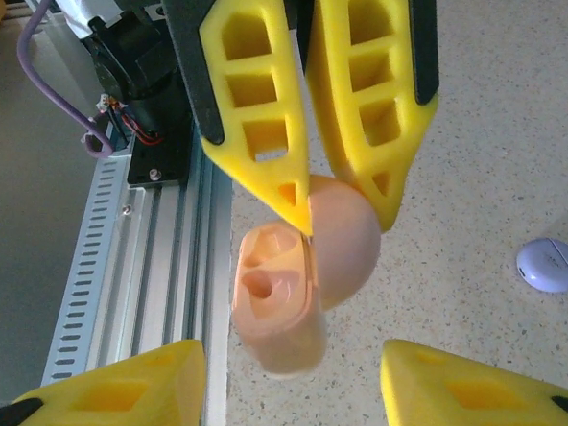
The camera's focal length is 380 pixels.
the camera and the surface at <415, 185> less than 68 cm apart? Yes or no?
Yes

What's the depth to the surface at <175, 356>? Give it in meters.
It's roughly 0.079 m from the lens.

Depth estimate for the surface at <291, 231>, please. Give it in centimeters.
9.9 cm.

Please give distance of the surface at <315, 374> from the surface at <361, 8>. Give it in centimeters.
Approximately 29.1 cm.

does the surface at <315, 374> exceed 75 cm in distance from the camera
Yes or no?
No

